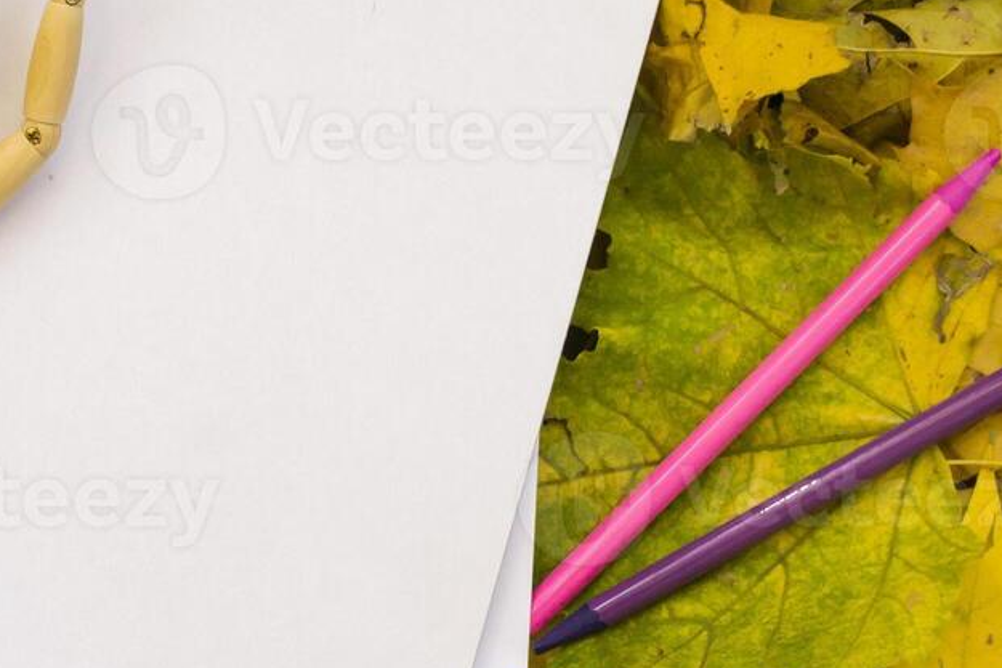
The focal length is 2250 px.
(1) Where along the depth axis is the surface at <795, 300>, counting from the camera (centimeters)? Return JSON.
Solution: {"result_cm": 51.0}
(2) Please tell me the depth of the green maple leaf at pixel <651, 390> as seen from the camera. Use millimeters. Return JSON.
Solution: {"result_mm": 513}
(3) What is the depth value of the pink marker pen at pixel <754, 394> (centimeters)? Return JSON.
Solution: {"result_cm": 50.3}
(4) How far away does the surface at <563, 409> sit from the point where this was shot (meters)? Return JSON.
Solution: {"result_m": 0.517}
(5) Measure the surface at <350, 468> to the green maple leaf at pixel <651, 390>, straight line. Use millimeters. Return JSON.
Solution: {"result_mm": 71}
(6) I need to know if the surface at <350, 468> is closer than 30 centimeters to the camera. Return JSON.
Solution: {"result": false}
